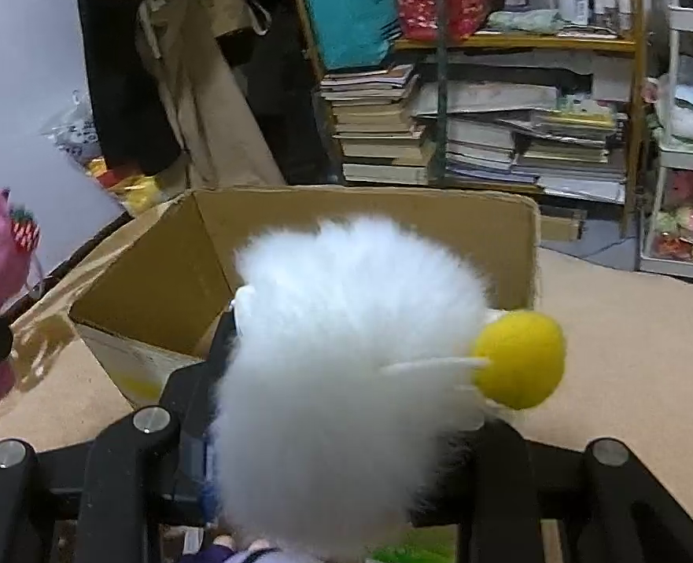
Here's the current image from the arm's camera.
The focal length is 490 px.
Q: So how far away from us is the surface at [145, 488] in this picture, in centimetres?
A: 6.5 centimetres.
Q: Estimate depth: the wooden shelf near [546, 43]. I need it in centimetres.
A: 74.5 centimetres.
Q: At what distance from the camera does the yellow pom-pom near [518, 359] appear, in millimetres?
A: 72 millimetres.
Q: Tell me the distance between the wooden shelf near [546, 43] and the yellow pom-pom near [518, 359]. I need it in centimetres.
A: 86.7 centimetres.
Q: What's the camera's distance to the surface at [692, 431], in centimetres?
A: 23.6 centimetres.
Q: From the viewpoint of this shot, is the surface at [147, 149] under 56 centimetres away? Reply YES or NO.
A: NO.
